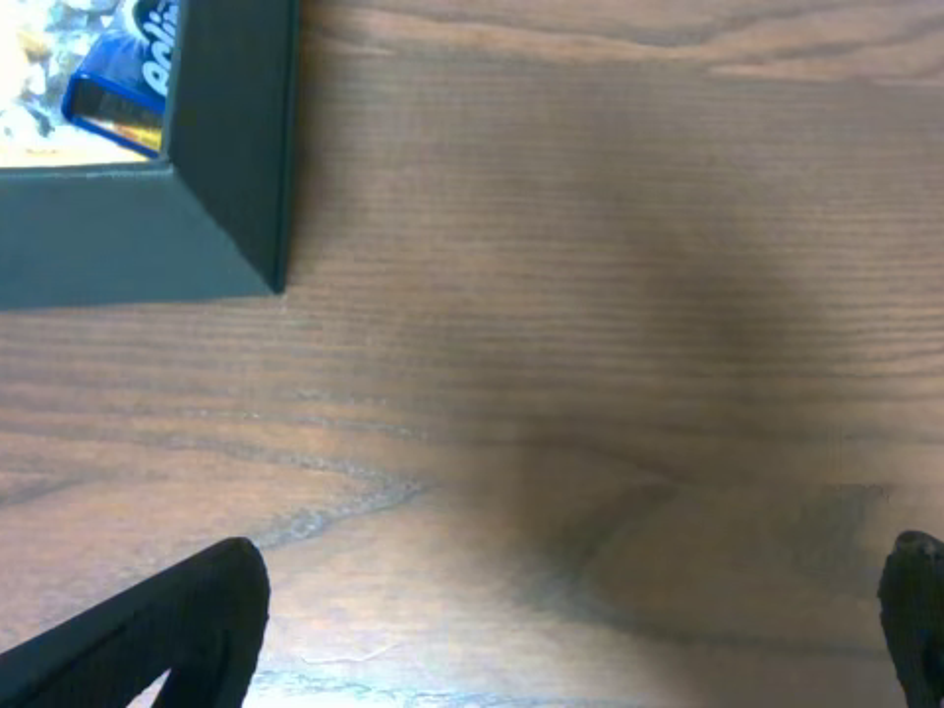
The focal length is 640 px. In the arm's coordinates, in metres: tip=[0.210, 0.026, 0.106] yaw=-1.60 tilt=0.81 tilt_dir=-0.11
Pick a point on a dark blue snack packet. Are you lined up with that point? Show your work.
Dark blue snack packet: at (117, 87)
Spot straight below the gripper: (539, 594)
Error right in the picture ≈ -0.128 m
Error up in the picture ≈ 0.134 m
Picture right, in the arm's axes = (cos(yaw), sin(yaw)) = (cos(-1.60), sin(-1.60)) = (-0.029, -1.000)
Picture up, in the arm's axes = (-sin(yaw), cos(yaw)) = (1.000, -0.029)
Move = error right · picture right + error up · picture up = -0.128 · (-0.029, -1.000) + 0.134 · (1.000, -0.029) = (0.138, 0.124) m
Goal = tip + move = (0.210, 0.026) + (0.138, 0.124) = (0.348, 0.150) m
Length of the move = √(0.138² + 0.124²) = 0.186 m
Lined up (within 0.02 m)? 0.186 ≥ 0.02, so no
